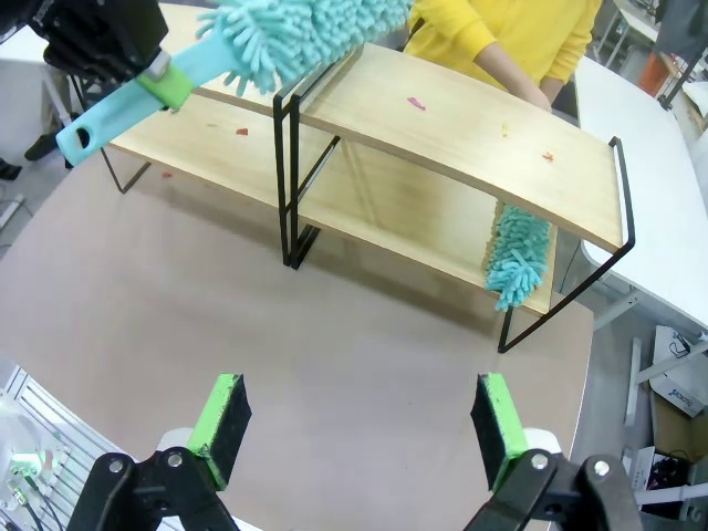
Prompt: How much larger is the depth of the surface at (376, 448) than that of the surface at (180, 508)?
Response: roughly 49.5cm

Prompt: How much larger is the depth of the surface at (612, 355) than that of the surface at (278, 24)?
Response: roughly 138.6cm

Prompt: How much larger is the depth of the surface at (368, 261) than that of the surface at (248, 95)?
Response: roughly 31.3cm

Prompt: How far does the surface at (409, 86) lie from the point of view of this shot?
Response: roughly 45.0cm

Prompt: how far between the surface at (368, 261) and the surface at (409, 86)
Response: roughly 34.7cm

